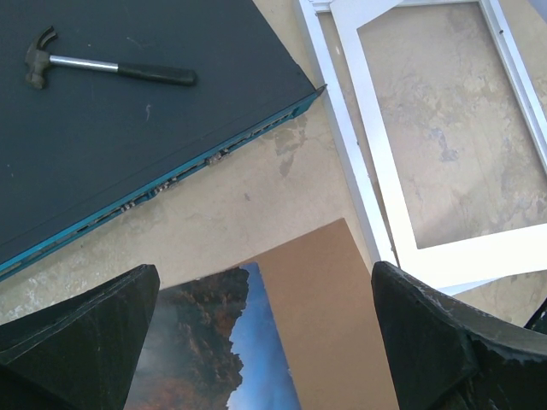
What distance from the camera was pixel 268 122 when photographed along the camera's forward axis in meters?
0.431

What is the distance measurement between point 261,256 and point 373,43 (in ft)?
1.173

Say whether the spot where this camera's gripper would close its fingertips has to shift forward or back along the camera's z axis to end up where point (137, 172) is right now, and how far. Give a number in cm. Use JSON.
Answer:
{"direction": "forward", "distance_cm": 23.4}

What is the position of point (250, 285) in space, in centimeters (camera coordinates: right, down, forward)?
(-2.6, 9.3, 42.2)

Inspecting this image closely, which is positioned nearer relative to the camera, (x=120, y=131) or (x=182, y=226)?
(x=120, y=131)

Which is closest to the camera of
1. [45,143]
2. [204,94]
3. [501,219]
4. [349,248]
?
[45,143]

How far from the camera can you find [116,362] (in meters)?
0.110

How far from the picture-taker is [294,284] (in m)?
0.434

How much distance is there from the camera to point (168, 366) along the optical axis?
1.268ft

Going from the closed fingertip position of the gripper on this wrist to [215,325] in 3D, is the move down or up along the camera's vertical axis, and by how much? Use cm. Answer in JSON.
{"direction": "down", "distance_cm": 10.6}

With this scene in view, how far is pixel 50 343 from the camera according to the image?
7.9 cm

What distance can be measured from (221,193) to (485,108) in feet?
1.411

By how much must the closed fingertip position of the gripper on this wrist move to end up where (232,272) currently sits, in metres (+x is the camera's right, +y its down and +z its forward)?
(-0.044, 0.051, 0.273)

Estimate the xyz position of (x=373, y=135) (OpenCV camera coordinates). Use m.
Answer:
(0.135, -0.093, 0.490)

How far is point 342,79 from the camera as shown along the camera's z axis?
1.685ft

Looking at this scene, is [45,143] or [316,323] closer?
[45,143]

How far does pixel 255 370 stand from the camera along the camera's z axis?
403 millimetres

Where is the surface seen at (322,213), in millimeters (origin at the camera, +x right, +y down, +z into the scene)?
(62, 10, 462)

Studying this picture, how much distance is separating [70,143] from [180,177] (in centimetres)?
11.5

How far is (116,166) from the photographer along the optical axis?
1.246ft

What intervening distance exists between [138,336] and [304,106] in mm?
383

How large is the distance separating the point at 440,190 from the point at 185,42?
384 millimetres

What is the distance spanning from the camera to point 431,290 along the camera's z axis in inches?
4.23

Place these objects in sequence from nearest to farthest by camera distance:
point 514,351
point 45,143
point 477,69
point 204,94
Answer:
point 514,351, point 45,143, point 204,94, point 477,69

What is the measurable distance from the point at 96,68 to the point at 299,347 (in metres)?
0.376

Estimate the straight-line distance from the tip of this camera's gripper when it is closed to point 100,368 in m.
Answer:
0.067

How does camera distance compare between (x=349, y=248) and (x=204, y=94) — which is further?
(x=349, y=248)
